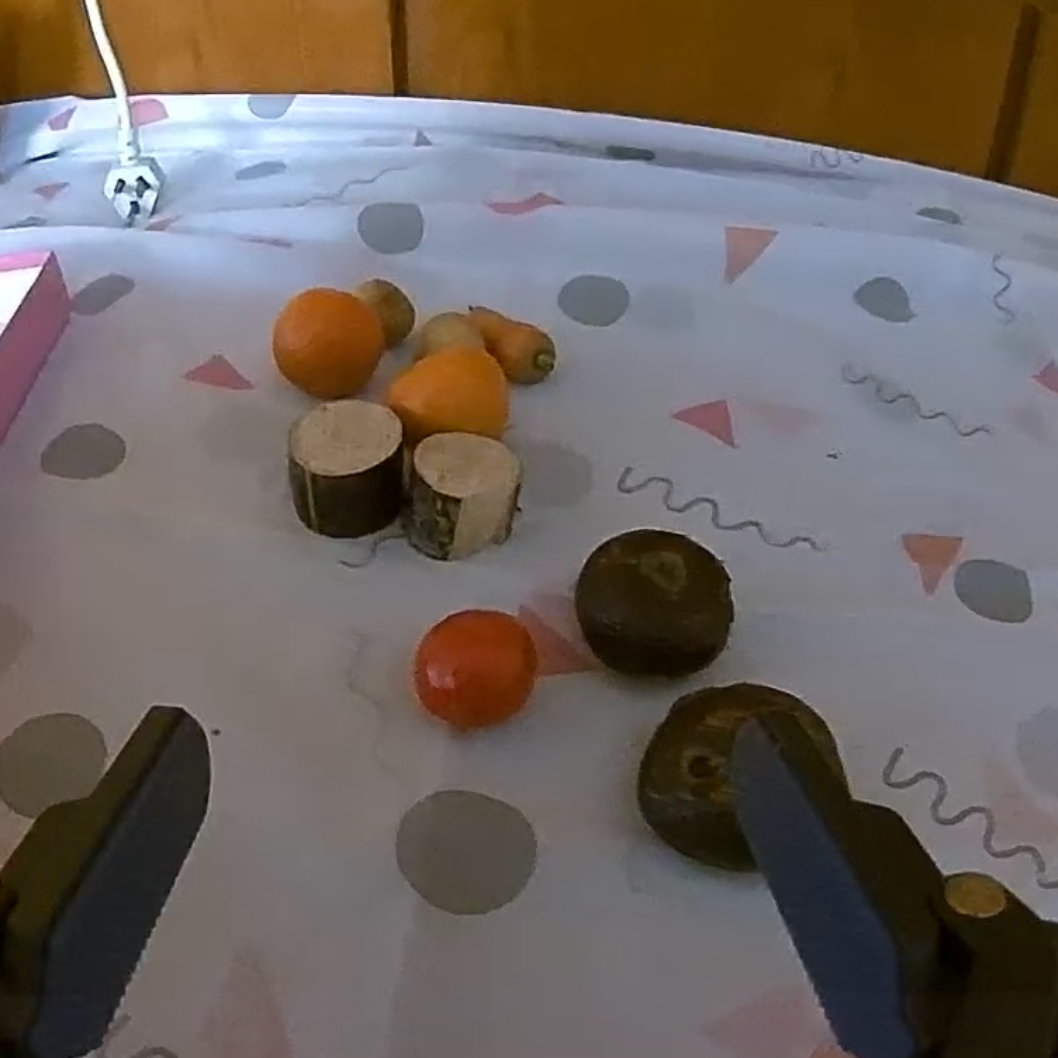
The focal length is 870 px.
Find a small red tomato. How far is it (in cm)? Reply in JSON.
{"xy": [477, 667], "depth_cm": 19.8}
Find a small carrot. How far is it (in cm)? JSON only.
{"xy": [524, 346], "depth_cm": 31.2}
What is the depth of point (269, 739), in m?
0.200
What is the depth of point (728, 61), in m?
0.459
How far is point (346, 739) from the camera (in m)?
0.201
